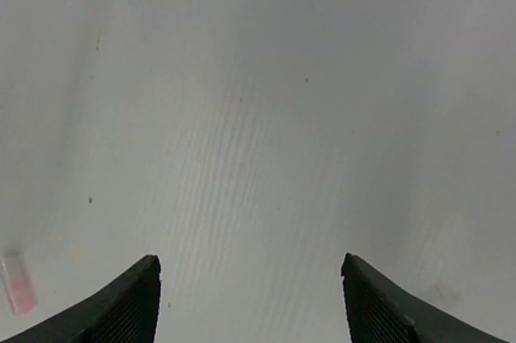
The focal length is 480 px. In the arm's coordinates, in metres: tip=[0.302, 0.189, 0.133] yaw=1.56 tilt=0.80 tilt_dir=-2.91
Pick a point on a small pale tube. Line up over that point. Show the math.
Small pale tube: at (18, 286)
Going straight down, the gripper lands at: (304, 217)
Offset right in the picture ≈ -0.194 m
Offset up in the picture ≈ -0.053 m
Picture right, in the arm's axes = (cos(yaw), sin(yaw)) = (cos(1.56), sin(1.56)) = (0.011, 1.000)
Picture up, in the arm's axes = (-sin(yaw), cos(yaw)) = (-1.000, 0.011)
Move = offset right × picture right + offset up × picture up = -0.194 × (0.011, 1.000) + (-0.053) × (-1.000, 0.011) = (0.051, -0.195) m
New position = tip + move = (0.302, 0.189) + (0.051, -0.195) = (0.353, -0.006) m
Length of the move = √(0.051² + (-0.195)²) = 0.202 m
Lined up before moving (within 0.02 m)? 0.202 ≥ 0.02, so no
